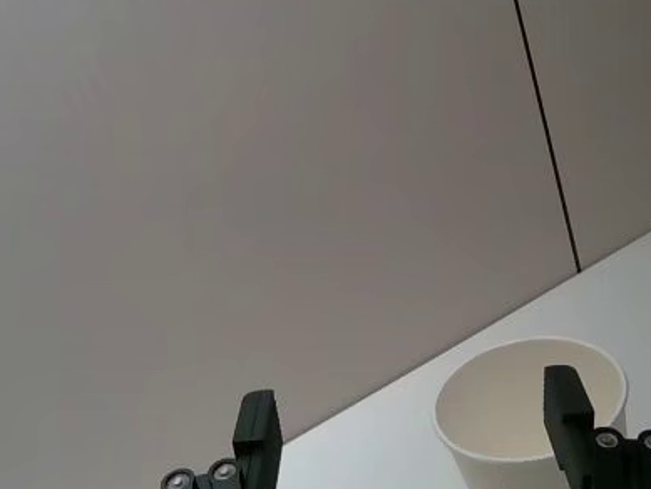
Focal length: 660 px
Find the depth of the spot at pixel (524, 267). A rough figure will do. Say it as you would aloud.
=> Twenty-four inches
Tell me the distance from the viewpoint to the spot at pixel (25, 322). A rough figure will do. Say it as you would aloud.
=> Eighteen inches
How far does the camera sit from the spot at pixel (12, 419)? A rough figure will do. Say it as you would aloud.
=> Eighteen inches
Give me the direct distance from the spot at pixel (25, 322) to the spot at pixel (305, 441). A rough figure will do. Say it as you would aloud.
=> Nine inches
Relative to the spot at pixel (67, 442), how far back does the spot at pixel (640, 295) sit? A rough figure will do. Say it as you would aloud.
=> Three inches
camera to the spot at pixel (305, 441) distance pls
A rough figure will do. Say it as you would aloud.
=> Twenty-one inches
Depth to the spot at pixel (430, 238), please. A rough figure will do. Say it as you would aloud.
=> Twenty-two inches
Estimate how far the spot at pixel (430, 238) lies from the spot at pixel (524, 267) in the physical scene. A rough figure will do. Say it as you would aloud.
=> Four inches
